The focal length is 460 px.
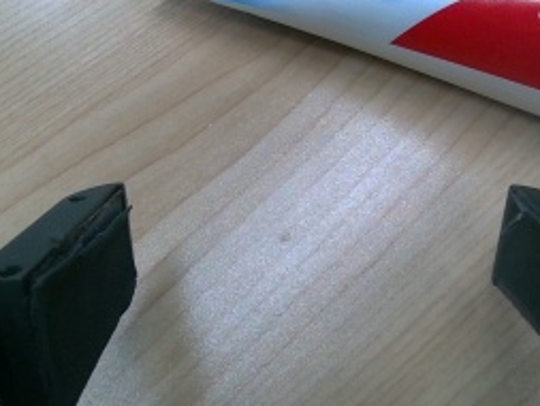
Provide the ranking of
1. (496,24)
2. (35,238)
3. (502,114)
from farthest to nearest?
1. (502,114)
2. (496,24)
3. (35,238)

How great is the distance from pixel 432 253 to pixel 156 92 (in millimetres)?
89

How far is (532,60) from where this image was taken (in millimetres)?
107

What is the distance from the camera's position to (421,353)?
0.341 feet

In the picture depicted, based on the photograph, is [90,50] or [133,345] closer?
[133,345]

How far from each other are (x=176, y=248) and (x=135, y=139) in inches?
1.38

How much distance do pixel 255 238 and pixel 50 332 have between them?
0.058m

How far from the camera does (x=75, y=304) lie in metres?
0.076

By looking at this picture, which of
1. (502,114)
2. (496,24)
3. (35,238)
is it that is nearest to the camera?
(35,238)

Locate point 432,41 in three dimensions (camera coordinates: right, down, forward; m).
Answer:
(0.041, -0.040, 0.115)

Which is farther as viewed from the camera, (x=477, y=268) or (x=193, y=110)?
(x=193, y=110)

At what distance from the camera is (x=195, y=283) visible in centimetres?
11.4

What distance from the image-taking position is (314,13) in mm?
125

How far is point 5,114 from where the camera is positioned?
0.138 metres

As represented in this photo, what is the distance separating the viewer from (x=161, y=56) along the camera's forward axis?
0.469ft

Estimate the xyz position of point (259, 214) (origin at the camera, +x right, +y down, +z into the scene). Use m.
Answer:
(-0.003, 0.003, 0.120)

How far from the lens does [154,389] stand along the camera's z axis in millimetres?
104

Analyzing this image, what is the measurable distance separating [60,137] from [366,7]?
91 mm

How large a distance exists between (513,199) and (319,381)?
0.057 m

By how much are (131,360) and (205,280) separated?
2.5cm

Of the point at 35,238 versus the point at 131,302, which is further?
the point at 131,302

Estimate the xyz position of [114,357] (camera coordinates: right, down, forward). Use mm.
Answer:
(-36, 36, 108)

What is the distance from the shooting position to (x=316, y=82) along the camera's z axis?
0.136m
